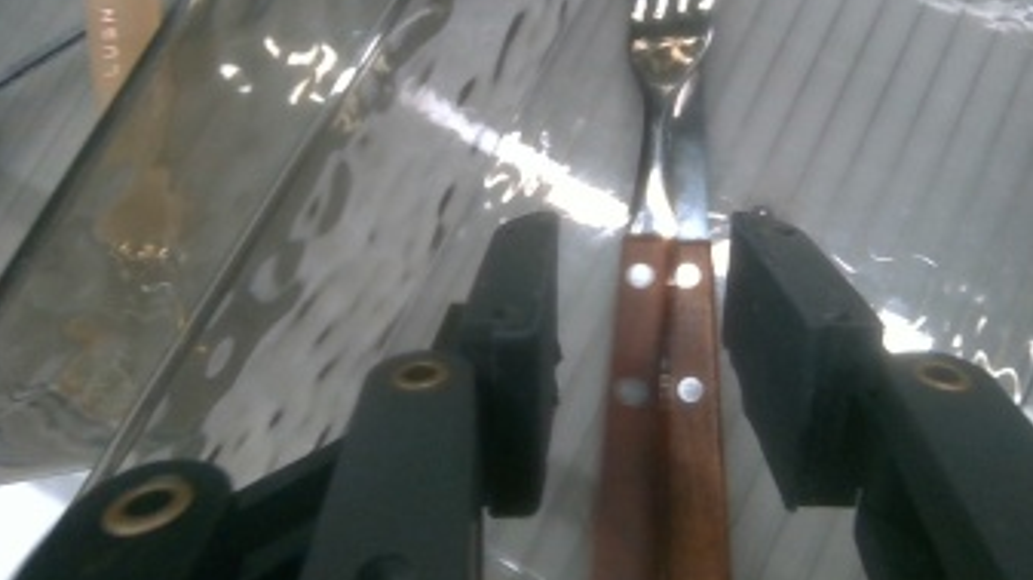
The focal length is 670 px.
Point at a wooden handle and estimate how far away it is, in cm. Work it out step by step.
Pixel: (691, 397)
Edge pixels: (663, 416), (718, 415)
Size in pixels = √((718 - 663)² + (416 - 415)²) = 55 px
Real size ≈ 1.2 cm
Distance = focal length · real size / size in pixels = 670 · 1.2 / 55 = 14.6 cm
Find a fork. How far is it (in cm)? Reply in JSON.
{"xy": [660, 504], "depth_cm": 14.3}
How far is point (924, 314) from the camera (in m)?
0.170
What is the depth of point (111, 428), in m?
0.152
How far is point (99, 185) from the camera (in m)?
0.123
